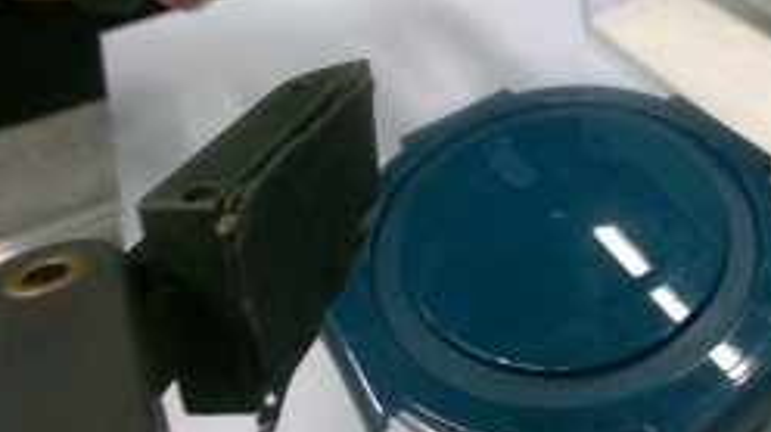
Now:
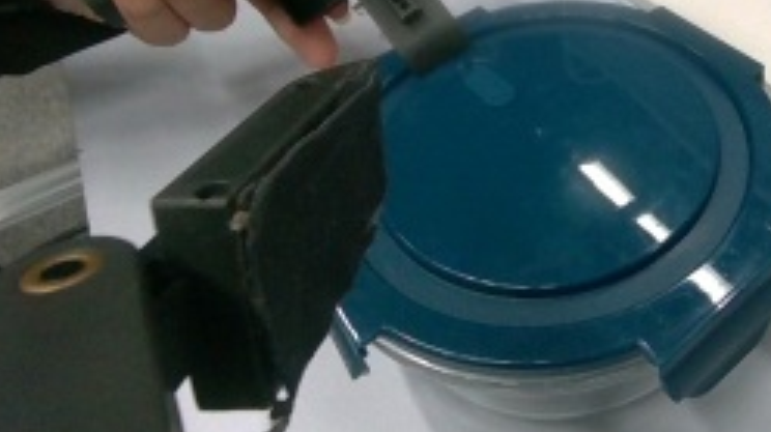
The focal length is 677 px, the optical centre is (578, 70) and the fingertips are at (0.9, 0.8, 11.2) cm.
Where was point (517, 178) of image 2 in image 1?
[536, 260]
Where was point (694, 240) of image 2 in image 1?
[702, 329]
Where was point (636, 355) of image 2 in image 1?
out of view
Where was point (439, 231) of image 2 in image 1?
[461, 308]
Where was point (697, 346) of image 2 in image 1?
out of view
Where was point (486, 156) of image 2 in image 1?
[508, 237]
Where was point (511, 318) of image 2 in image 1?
[527, 398]
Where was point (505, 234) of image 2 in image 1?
[523, 315]
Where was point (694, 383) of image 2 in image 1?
out of view
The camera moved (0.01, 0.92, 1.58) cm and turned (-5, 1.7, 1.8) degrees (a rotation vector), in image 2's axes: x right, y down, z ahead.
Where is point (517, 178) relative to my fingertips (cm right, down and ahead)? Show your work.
In image 1: (536, 260)
Lens distortion: small
With the camera's turn undone = (536, 260) rotated by (5, -1.7, -1.8) degrees = (522, 199)
Parallax in y = 199 - 178 = 21 px
Pixels from centre = 199 - 70 = 129 px
Depth = (focal length * move down - pixels from centre * move ahead) / parallax = (677 * 0.92 - 129 * 1.58) / 21 = (622.84 - 203.82) / 21 = 419.02 / 21 = 20.0 cm
Right of the camera = (x - centre x) * depth / focal length = (517 - 578) * 20.0 / 677 = -1.8 cm
Down from the camera = (y - centre y) * depth / focal length = (178 - 70) * 20.0 / 677 = 3.2 cm
Offset = (right, down, depth) - fingertips = (-1.8, 3.2, 20.0) - (0.9, 0.8, 11.2) = (-2.7, 2.4, 8.8) cm
Between the fingers? no
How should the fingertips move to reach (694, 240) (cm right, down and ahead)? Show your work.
In image 1: (702, 329)
Lens distortion: small
With the camera's turn undone = (702, 329) rotated by (5, -1.7, -1.8) degrees = (685, 259)
Parallax in y = 259 - 240 = 19 px
Pixels from centre = 259 - 70 = 189 px
Depth = (focal length * move down - pixels from centre * move ahead) / parallax = (677 * 0.92 - 189 * 1.58) / 19 = (622.84 - 298.62) / 19 = 324.22 / 19 = 17.1 cm
Right of the camera = (x - centre x) * depth / focal length = (694 - 578) * 17.1 / 677 = 2.9 cm
Down from the camera = (y - centre y) * depth / focal length = (240 - 70) * 17.1 / 677 = 4.3 cm
Offset = (right, down, depth) - fingertips = (2.9, 4.3, 17.1) - (0.9, 0.8, 11.2) = (2.0, 3.5, 5.9) cm
Between the fingers? no
